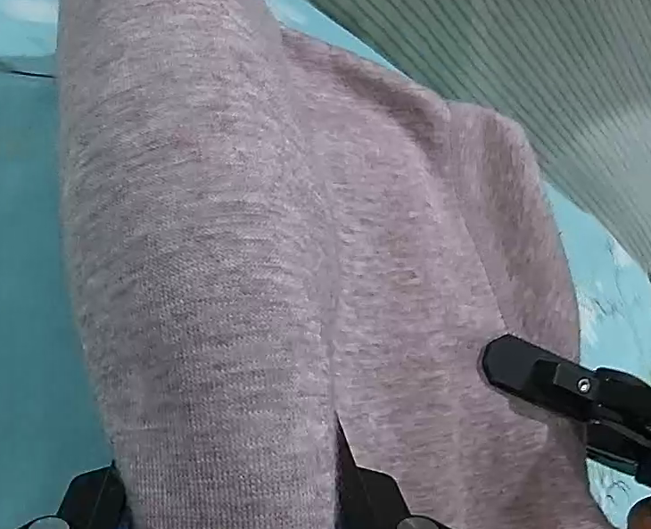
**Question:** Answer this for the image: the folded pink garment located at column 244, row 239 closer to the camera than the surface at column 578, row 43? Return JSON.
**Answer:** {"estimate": true}

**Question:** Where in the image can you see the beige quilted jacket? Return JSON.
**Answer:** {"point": null}

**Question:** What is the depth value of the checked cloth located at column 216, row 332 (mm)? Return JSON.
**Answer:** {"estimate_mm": null}

